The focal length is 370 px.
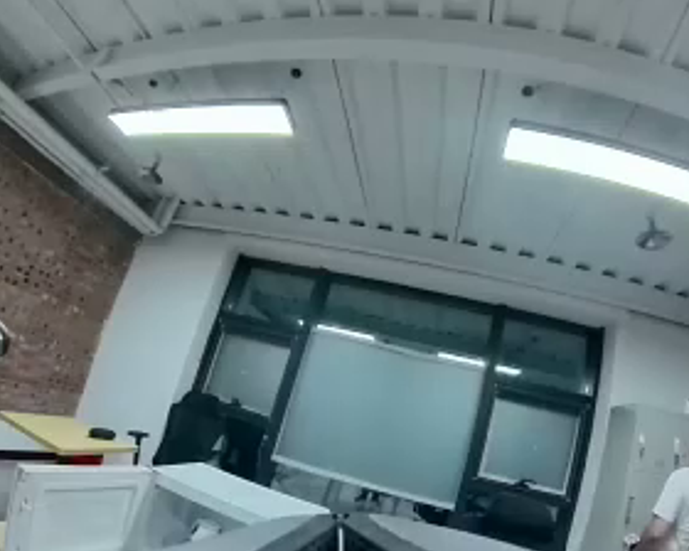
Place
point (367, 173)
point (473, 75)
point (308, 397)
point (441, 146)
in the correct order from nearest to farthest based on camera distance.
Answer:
point (473, 75) → point (441, 146) → point (367, 173) → point (308, 397)

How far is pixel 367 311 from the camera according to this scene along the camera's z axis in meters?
3.529

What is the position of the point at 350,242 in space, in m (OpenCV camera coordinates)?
(0.053, -0.294, 3.316)

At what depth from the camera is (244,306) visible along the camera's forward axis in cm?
373.5

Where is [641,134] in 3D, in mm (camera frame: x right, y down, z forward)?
(1477, -756, 1584)

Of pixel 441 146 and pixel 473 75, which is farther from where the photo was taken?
pixel 441 146

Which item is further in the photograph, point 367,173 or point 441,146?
point 367,173

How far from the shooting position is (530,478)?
2634 millimetres

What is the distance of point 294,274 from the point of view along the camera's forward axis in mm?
3791

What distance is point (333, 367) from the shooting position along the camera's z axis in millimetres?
3315

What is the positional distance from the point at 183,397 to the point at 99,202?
206.6 centimetres

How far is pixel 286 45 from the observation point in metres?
1.611

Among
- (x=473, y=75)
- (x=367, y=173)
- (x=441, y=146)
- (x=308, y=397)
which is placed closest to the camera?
(x=473, y=75)

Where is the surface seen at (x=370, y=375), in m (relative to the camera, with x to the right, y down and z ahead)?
(0.232, 0.885, 3.237)

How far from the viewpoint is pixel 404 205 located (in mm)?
2883

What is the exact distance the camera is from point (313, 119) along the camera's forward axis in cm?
228.4

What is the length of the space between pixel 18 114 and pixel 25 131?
22.2cm

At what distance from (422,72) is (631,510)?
9.527ft

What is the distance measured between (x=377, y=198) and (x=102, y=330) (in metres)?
3.040

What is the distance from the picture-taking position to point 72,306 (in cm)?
310.2

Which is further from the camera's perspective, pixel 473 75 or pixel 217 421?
pixel 217 421

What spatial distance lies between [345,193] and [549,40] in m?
1.851

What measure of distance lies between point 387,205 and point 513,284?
1211 millimetres
